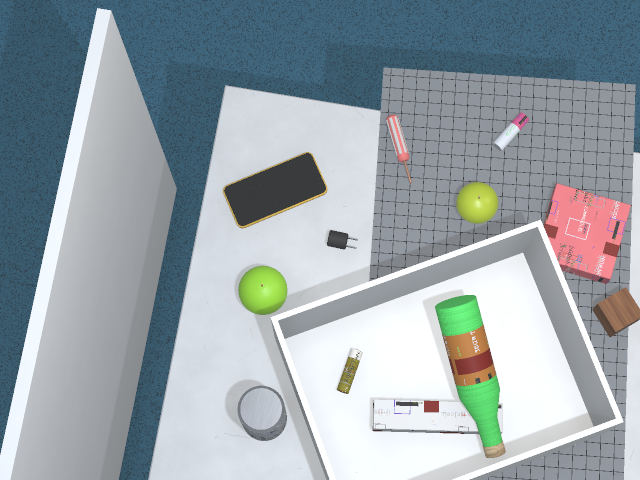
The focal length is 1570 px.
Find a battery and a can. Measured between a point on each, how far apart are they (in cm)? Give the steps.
Battery: at (510, 131), depth ~ 236.9 cm
Can: at (262, 413), depth ~ 217.4 cm
Gap across the image ~ 54.7 cm
Depth gap = 236.9 - 217.4 = 19.5 cm
Distance = sqrt(gap across the image**2 + depth gap**2) = sqrt(54.7**2 + 19.5**2) = 58.1 cm
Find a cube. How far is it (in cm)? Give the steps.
Pixel: (617, 312)
Edge pixels: (600, 322), (634, 302)
Span in the image = sqrt((634 - 600)**2 + (322 - 302)**2) = 39 px
Physical span ~ 5.9 cm
Distance from the camera = focal length * physical span / span in the image = 1570 * 5.9 / 39 = 237.5 cm
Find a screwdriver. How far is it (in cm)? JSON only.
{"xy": [398, 140], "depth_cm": 236.7}
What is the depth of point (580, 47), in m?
3.221
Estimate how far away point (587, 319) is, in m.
2.323
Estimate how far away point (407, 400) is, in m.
2.258
